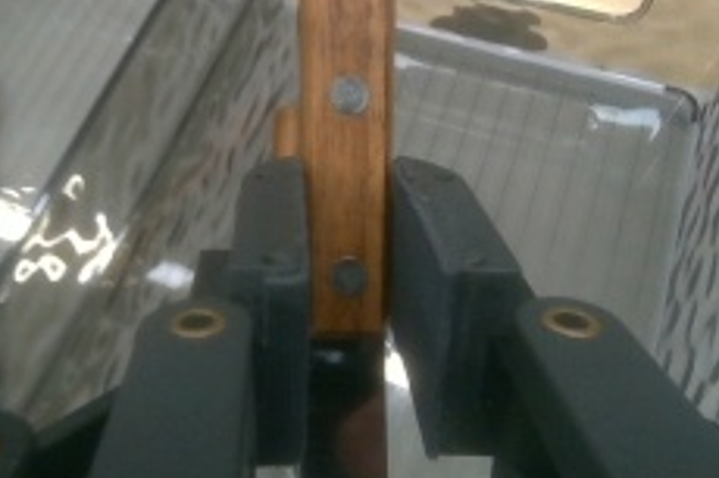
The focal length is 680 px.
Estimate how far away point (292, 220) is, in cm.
7.9
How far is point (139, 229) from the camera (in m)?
0.186
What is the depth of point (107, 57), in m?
0.305
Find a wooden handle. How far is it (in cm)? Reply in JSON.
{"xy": [348, 4], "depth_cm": 8.8}
